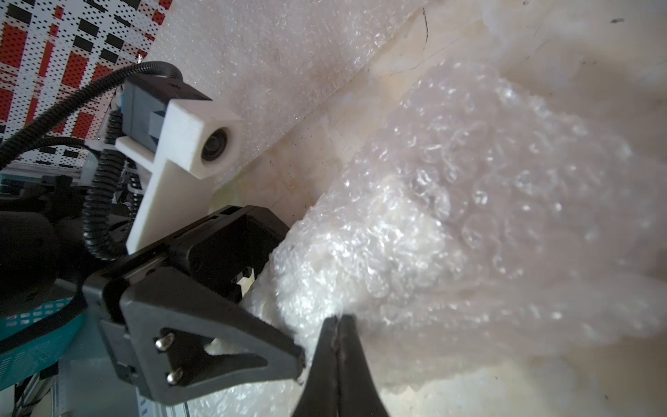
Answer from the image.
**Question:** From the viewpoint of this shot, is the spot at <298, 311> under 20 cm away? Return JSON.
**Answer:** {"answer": true}

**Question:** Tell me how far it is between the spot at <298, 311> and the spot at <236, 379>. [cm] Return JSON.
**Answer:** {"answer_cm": 5}

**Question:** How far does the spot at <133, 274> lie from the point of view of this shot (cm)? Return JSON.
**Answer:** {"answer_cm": 12}

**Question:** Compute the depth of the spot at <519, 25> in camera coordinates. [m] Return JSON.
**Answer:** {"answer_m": 0.13}

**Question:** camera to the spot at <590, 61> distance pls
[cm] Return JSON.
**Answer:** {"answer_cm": 11}

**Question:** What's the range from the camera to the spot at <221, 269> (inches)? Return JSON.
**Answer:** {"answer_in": 6}

